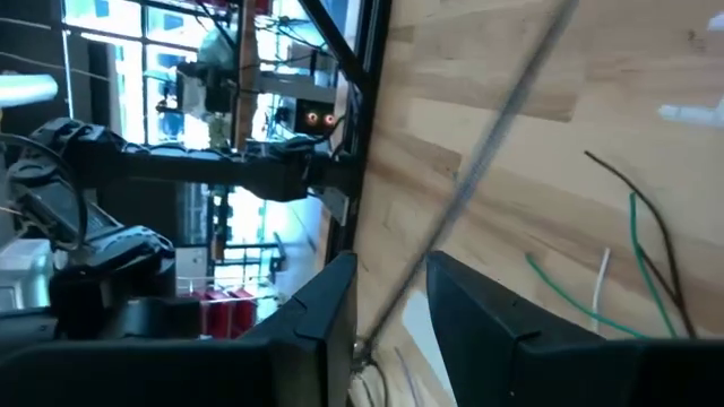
The real-world distance between the ziptie at (475, 180) and pixel (217, 179) is approximately 0.340 m.
The distance from the camera to pixel (217, 179) exceeds that to the ziptie at (475, 180) by 0.146 m.
In camera coordinates, pixel (488, 231) has a depth of 0.336 m.
